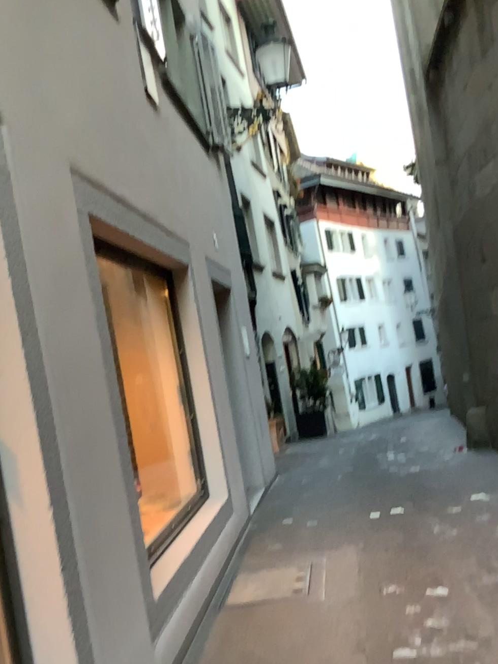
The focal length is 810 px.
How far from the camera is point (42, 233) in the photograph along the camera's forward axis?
283 centimetres

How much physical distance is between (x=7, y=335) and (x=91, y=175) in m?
1.29

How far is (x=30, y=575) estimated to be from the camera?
2.49 metres

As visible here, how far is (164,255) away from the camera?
485cm

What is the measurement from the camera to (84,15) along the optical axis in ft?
12.9

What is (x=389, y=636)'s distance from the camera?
3493mm

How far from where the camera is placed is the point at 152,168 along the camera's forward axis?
502cm

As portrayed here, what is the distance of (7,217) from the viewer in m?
2.55

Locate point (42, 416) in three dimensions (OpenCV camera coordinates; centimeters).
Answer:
(-65, 26, 254)

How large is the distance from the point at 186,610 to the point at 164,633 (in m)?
0.49

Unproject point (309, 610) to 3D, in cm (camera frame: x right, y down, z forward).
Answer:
(30, 140, 399)

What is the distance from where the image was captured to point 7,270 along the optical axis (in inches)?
99.7

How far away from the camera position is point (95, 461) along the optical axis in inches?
112

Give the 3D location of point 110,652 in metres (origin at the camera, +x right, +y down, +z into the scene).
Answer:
(-0.47, 1.09, 2.70)
